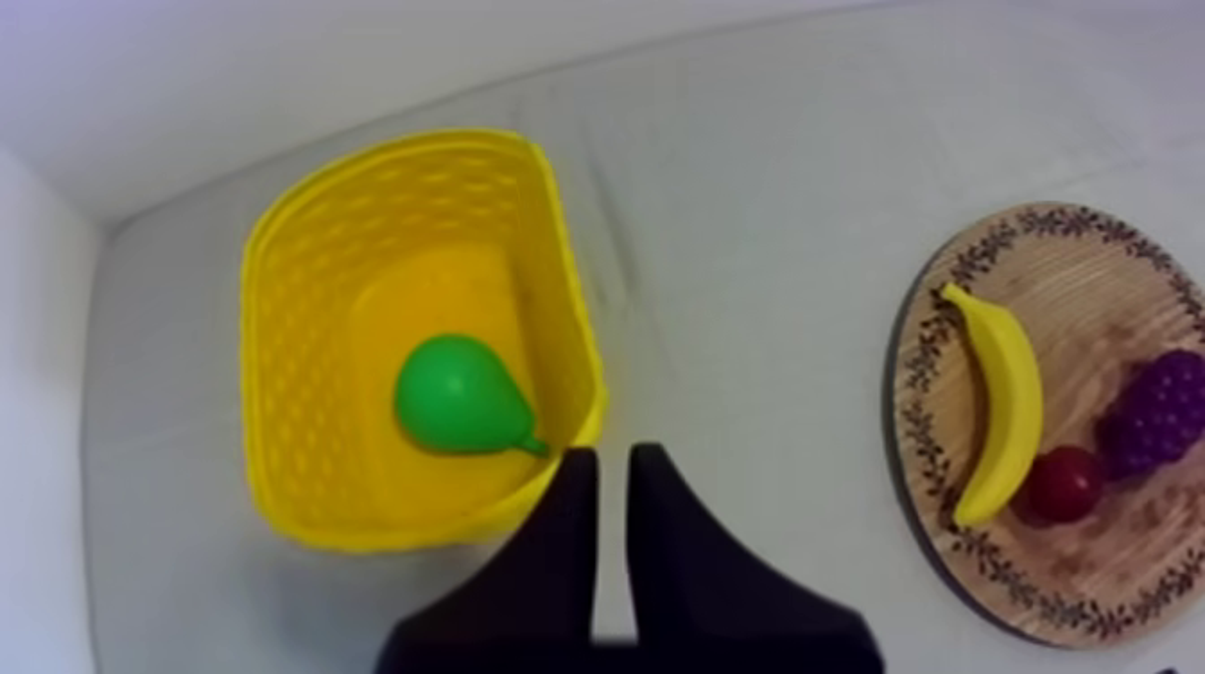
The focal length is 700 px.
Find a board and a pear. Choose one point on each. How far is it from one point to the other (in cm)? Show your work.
Board: pixel (1076, 563), depth ≈ 35.7 cm
Pear: pixel (459, 395), depth ≈ 38.2 cm
Difference across the image ≈ 40.6 cm
Depth difference = 38.2 − 35.7 = 2.5 cm
Total distance = √(difference across the image² + depth difference²) = √(40.6² + 2.5²) = 40.7 cm
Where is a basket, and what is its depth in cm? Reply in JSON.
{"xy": [269, 359], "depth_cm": 37.3}
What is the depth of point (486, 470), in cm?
42.4
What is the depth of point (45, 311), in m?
0.471
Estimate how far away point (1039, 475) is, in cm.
36.3
